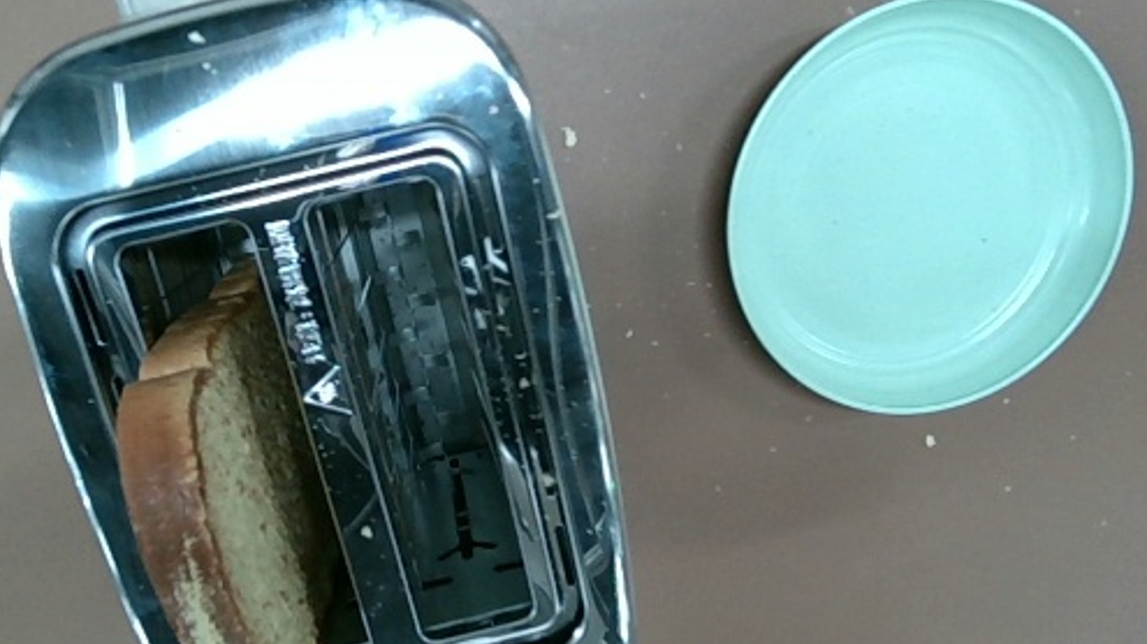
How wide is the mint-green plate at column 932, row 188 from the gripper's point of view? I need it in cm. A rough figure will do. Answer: 20 centimeters
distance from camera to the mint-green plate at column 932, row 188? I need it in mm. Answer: 438 millimeters
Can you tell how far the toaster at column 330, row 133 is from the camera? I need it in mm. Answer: 235 millimeters
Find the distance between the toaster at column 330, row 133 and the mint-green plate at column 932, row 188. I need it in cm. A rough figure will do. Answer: 33 centimeters
